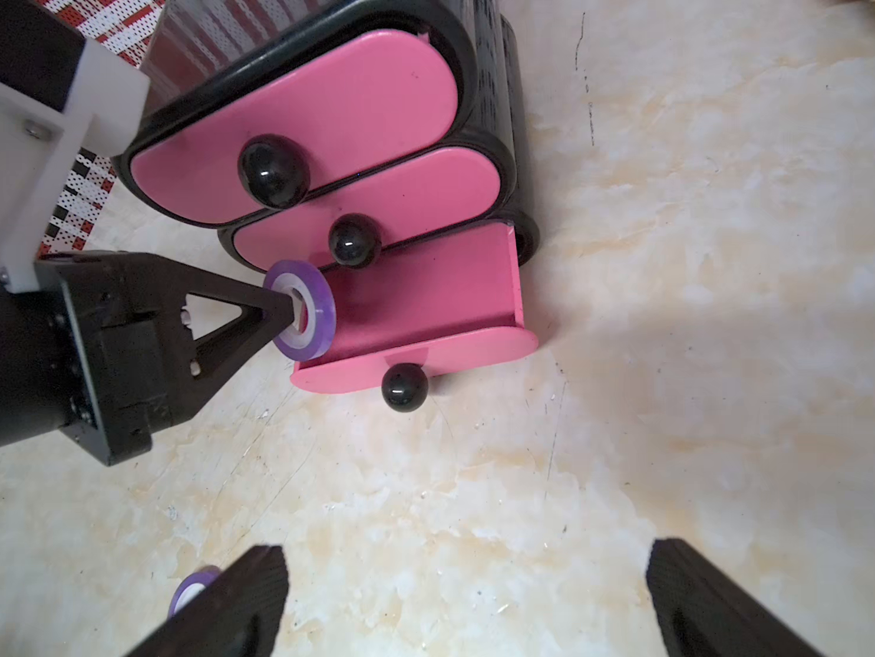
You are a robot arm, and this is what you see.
**Question:** Any idea how far the glossy black knob seen at [271, 160] is from the purple tape roll seen at [295, 278] (inches)? Digits only.
**Answer:** 2.5

**Question:** I'm curious how wide the glossy black knob seen at [271, 160] is. [inches] Digits only.
**Answer:** 1.2

**Question:** Which is closer: the glossy black knob seen at [271, 160], the purple tape roll seen at [295, 278]?
**Answer:** glossy black knob

